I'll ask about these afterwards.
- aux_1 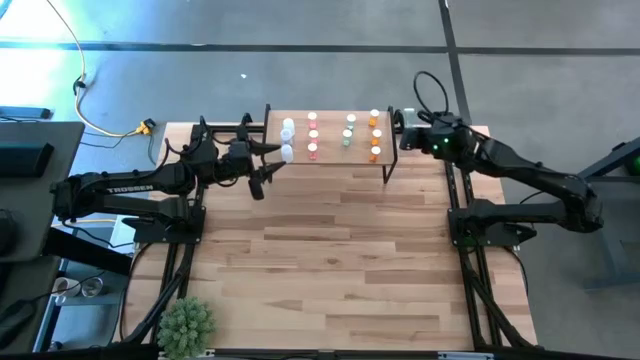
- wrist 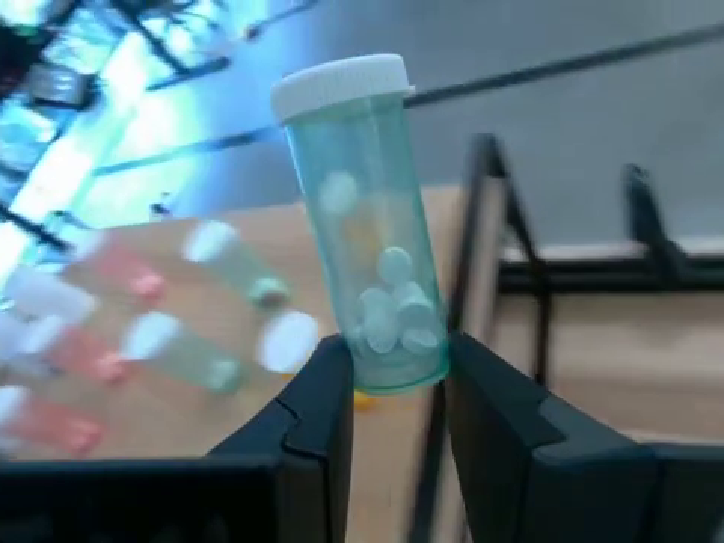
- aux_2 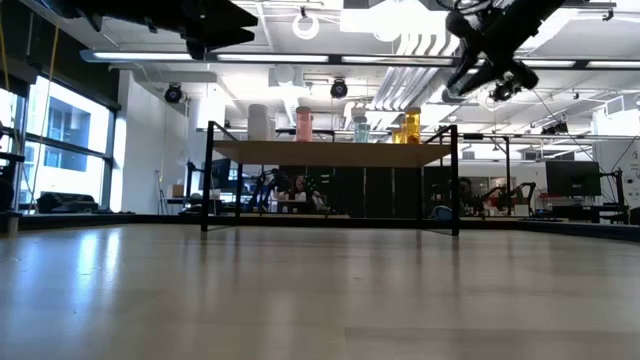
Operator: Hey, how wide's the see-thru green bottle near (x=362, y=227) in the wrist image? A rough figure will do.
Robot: 2 centimeters
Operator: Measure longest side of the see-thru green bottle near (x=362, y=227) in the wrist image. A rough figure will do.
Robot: 6 centimeters
